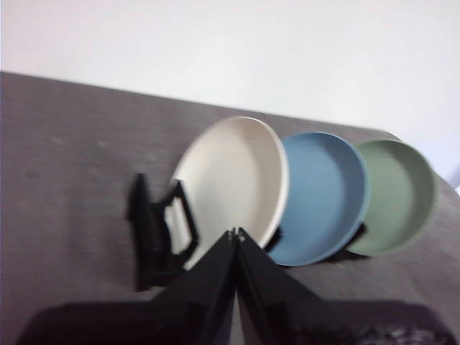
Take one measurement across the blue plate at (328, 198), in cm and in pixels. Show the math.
Real size ≈ 18.3 cm
Edge pixels: (314, 261), (330, 134)
Size in pixels = √((330 - 314)² + (261 - 134)²) = 128 px
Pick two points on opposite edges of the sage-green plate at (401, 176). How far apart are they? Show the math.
Real size ≈ 17.8 cm
Edge pixels: (389, 250), (399, 142)
Size in pixels = √((399 - 389)² + (250 - 142)²) = 108 px
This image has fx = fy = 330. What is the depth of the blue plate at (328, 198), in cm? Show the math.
Distance from the camera = focal length × real size / size in pixels = 330 × 18.3 / 128 = 47.2 cm
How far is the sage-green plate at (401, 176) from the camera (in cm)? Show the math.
Distance from the camera = focal length × real size / size in pixels = 330 × 17.8 / 108 = 54.4 cm
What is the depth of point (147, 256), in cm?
35.7
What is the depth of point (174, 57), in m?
0.710
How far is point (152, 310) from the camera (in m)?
0.055
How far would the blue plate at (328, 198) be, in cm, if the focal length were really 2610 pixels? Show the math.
Distance from the camera = focal length × real size / size in pixels = 2610 × 18.3 / 128 = 373.1 cm
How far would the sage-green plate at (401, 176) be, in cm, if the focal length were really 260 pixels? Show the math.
Distance from the camera = focal length × real size / size in pixels = 260 × 17.8 / 108 = 42.9 cm
